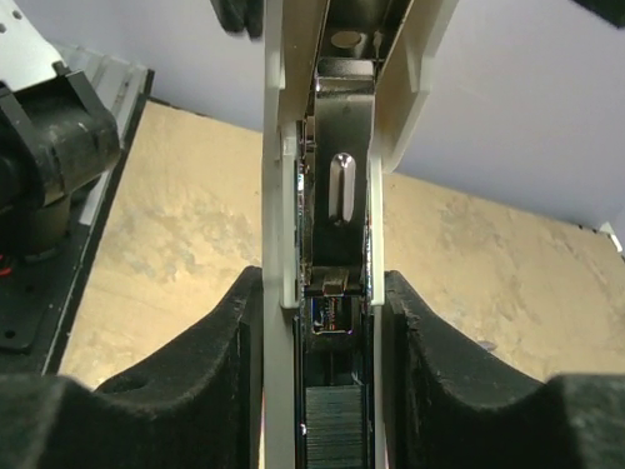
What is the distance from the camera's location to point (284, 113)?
0.113 meters

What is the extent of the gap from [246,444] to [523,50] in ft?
2.185

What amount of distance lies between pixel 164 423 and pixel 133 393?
0.022 meters

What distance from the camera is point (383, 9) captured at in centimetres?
9.8

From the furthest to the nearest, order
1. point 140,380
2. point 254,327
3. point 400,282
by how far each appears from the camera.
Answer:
point 400,282 > point 254,327 > point 140,380

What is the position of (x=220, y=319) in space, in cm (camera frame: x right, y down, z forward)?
(-1.8, 1.6, 10.6)

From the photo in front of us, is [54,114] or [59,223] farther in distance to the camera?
[59,223]

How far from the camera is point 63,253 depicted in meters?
0.440

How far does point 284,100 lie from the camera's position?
4.35 inches

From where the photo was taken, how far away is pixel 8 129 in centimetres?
32.3

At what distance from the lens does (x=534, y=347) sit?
58.3 cm

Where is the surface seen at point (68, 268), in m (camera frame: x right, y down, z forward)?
(-0.193, 0.027, 0.435)

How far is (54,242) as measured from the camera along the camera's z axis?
1.387ft

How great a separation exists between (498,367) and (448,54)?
0.626 meters

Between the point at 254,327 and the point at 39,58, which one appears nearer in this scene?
the point at 254,327

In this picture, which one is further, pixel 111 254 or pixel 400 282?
pixel 111 254

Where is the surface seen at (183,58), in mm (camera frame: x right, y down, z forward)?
(-152, -208, 642)

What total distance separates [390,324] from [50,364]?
348 millimetres

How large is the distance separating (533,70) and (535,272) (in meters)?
0.254

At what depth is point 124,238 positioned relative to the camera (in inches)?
18.97

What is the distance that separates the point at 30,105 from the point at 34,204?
62 millimetres

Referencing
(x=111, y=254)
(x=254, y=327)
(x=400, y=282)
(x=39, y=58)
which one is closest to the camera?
(x=254, y=327)

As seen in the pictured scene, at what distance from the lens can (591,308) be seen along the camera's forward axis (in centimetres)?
67.2
